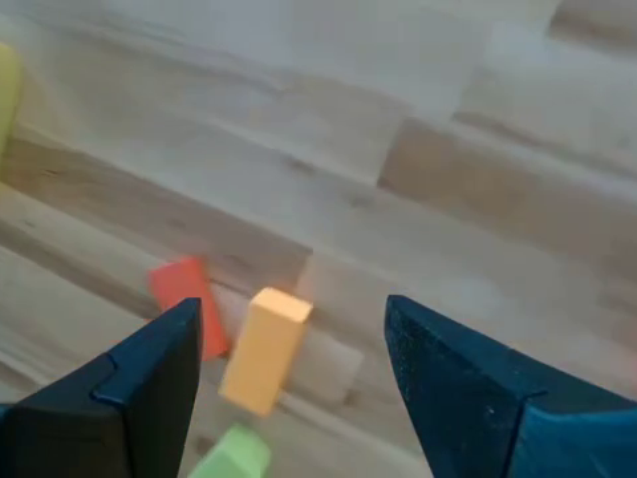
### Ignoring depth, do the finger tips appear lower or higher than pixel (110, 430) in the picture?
higher

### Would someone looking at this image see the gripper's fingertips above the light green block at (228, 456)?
yes

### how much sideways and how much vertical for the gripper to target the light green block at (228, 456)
2.7 cm to the left, 14.6 cm down

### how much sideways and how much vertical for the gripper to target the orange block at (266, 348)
0.6 cm to the left, 7.8 cm down

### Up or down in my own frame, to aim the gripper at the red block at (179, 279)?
down

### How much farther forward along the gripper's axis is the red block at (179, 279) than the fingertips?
about 13.4 cm

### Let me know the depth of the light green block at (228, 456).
about 24.6 cm

